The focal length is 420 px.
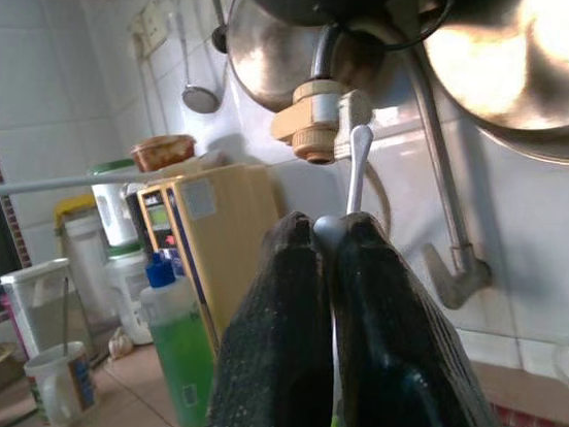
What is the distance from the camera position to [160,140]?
69.1cm

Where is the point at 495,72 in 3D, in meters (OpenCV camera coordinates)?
(0.164, -0.110, 0.315)

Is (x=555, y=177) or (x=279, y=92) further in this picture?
(x=279, y=92)

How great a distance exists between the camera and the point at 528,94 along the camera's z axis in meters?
0.298

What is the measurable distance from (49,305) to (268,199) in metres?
0.475

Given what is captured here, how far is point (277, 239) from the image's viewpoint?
83 millimetres

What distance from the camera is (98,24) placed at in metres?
1.043

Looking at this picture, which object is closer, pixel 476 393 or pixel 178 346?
pixel 476 393

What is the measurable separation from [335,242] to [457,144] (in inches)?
14.96

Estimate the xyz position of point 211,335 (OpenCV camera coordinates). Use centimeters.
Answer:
(-9.7, 16.4, 56.2)

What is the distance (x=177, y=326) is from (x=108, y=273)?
0.416 metres

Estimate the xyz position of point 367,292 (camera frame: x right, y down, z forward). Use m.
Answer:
(0.013, 0.013, 0.067)

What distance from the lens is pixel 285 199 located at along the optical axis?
661mm

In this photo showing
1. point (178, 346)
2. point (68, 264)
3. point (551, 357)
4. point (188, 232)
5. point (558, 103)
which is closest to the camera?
point (558, 103)

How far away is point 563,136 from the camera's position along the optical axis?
29.3 cm

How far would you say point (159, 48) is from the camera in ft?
2.752

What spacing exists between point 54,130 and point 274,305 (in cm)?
116.1

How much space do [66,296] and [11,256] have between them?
12.20 inches

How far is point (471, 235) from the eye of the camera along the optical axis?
432 mm

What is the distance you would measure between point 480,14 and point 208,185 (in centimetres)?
36.8

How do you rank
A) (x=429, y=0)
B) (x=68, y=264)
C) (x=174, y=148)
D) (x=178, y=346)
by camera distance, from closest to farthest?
(x=429, y=0) → (x=178, y=346) → (x=174, y=148) → (x=68, y=264)

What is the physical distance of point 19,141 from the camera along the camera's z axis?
3.292ft

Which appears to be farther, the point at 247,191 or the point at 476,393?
the point at 247,191
